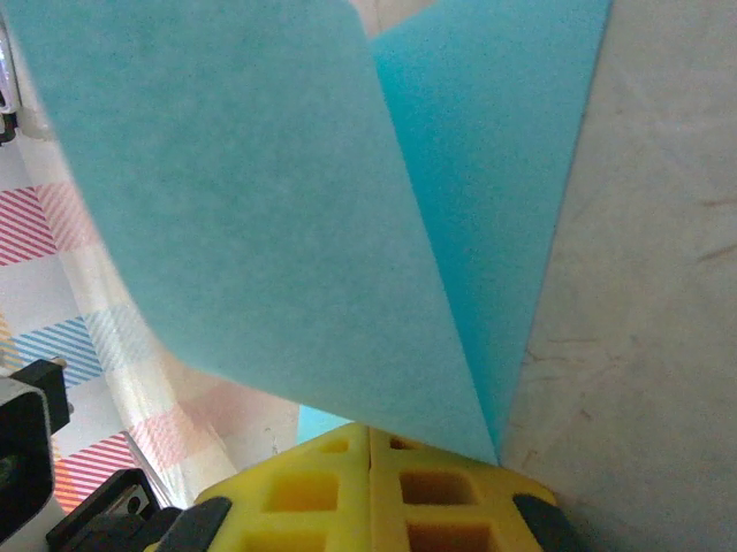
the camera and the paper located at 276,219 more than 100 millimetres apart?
no
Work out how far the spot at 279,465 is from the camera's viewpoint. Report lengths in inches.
2.9 inches, roughly.
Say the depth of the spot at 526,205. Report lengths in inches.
2.1 inches, roughly.
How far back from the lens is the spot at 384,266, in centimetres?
The camera is 6.3 centimetres from the spot at 384,266.
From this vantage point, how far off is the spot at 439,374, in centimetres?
It's roughly 6.8 centimetres from the lens.
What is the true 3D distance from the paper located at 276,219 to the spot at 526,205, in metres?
They're about 0.032 metres apart.
